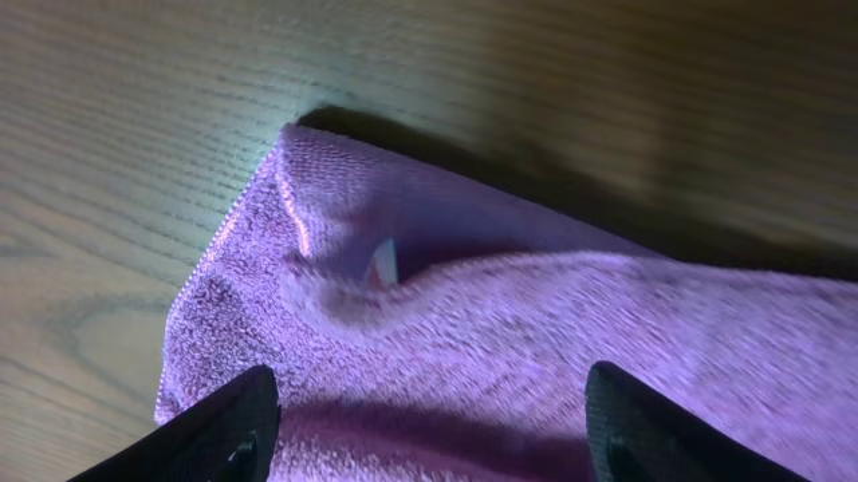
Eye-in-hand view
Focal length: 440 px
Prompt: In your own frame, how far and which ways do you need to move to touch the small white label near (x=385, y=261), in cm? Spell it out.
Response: Left by one centimetre / up by one centimetre / forward by five centimetres.

